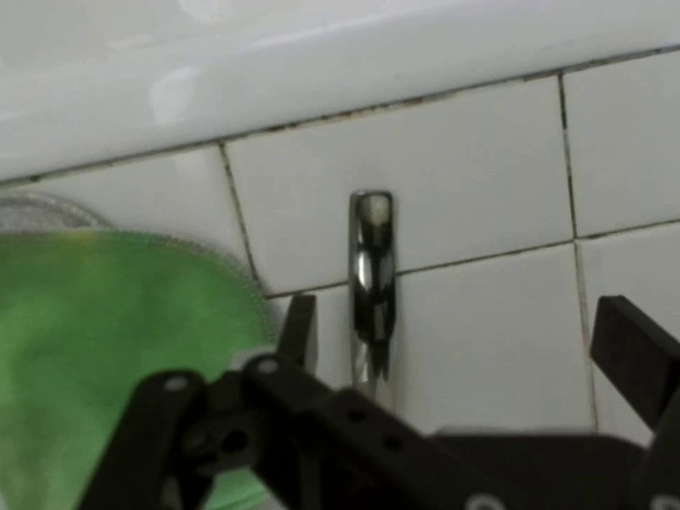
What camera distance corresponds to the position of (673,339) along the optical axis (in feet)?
0.41

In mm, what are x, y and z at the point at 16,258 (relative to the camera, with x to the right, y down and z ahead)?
(-101, 1, 167)

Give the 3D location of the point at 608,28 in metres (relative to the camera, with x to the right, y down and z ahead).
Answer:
(0.084, -0.070, 0.159)

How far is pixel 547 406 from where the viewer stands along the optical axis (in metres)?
0.19

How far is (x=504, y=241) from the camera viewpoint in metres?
0.18

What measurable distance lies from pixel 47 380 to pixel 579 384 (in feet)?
0.60

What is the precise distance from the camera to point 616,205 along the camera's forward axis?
0.17 m

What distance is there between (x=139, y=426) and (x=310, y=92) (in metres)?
0.11

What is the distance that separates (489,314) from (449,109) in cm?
7.2

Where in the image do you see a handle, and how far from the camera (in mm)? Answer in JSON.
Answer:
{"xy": [372, 265], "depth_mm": 175}

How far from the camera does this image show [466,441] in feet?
0.30

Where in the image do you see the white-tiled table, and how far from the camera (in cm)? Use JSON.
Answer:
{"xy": [492, 333], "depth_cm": 18.4}

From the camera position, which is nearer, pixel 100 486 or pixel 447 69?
pixel 100 486

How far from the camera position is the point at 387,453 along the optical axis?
0.08m

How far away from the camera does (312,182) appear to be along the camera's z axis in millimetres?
173

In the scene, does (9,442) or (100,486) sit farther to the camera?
(9,442)

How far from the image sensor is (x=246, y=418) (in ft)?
0.37

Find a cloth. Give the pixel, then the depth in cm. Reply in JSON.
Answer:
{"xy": [88, 333], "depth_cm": 17.1}

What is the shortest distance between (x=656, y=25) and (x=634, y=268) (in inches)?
3.10
